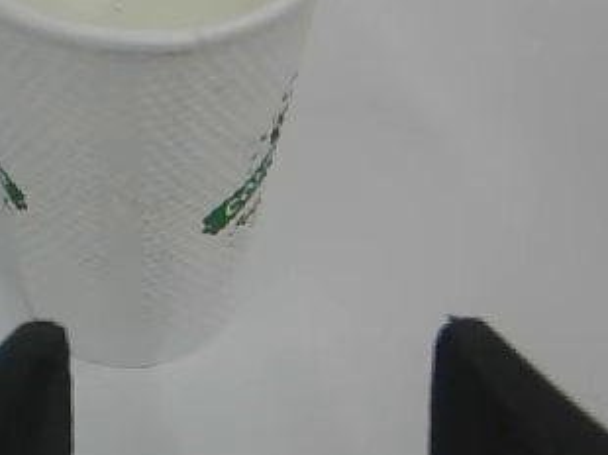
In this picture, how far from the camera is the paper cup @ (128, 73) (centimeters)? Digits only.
16.1
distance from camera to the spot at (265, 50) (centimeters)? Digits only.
17.4
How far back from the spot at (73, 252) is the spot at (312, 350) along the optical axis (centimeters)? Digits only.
4.9
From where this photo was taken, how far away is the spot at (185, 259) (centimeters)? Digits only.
21.7
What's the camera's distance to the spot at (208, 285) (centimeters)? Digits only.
23.5
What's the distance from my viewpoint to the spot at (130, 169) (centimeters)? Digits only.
18.4
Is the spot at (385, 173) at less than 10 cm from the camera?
No.
